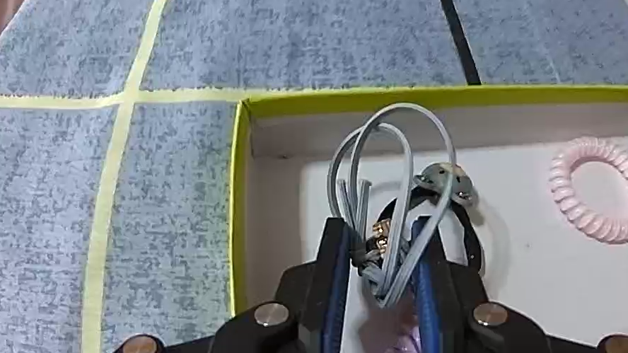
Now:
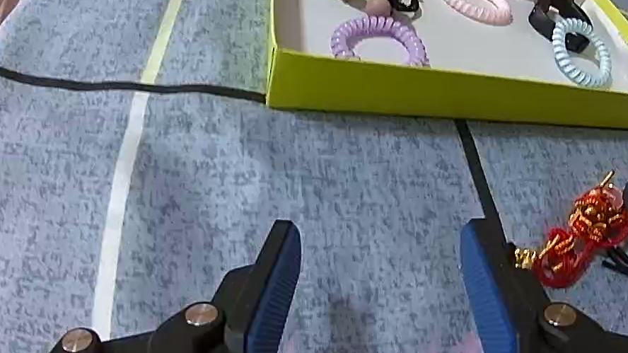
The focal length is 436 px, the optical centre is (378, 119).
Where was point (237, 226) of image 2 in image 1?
out of view
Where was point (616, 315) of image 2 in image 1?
out of view
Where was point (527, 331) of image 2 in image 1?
on the gripper
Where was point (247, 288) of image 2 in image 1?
on the gripper
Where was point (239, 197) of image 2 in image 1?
out of view
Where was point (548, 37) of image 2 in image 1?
out of view
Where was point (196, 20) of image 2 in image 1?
out of view
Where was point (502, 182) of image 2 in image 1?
out of view
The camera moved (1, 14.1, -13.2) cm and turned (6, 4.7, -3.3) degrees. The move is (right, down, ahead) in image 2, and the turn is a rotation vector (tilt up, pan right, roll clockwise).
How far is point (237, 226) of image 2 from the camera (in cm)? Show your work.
In image 1: out of view, so can't triangulate
Depth by eye ~ 15.3 cm
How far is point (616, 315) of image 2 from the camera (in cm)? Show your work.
In image 1: out of view, so can't triangulate
Depth by eye ~ 16.5 cm
